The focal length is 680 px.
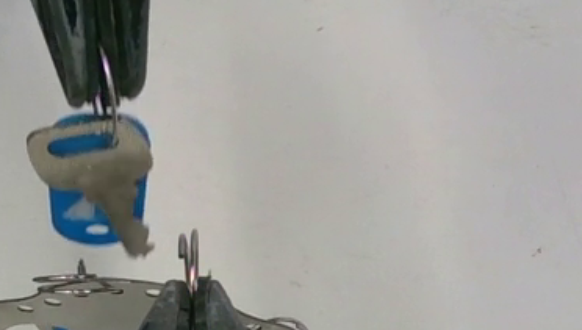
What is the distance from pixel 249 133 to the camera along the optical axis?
483mm

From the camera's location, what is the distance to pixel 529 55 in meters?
0.608

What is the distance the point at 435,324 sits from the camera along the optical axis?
0.438 metres

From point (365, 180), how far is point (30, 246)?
232 mm

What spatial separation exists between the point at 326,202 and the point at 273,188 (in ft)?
0.123

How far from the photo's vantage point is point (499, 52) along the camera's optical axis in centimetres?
60.0

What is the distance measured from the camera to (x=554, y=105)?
0.581 meters

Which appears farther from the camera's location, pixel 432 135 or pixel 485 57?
pixel 485 57

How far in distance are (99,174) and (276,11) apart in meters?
0.449

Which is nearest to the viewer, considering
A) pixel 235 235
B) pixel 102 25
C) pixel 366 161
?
pixel 102 25

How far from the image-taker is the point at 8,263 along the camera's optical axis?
38.0 cm

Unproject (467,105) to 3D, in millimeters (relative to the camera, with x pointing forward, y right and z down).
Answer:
(556, 135, -45)

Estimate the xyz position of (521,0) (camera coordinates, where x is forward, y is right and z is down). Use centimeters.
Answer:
(64.7, 20.2, -14.5)

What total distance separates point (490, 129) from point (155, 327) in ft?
1.558

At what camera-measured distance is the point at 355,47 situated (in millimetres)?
559

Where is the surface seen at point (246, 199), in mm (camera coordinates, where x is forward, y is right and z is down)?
(451, -31, 23)

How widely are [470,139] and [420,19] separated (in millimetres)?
124

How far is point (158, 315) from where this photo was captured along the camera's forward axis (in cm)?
11.6

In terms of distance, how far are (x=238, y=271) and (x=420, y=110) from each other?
0.207m

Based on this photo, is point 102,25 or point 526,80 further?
point 526,80

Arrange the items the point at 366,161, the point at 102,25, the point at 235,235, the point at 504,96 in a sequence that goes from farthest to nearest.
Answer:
the point at 504,96 > the point at 366,161 > the point at 235,235 > the point at 102,25

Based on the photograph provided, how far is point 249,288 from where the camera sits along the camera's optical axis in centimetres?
41.5

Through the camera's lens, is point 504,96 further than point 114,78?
Yes
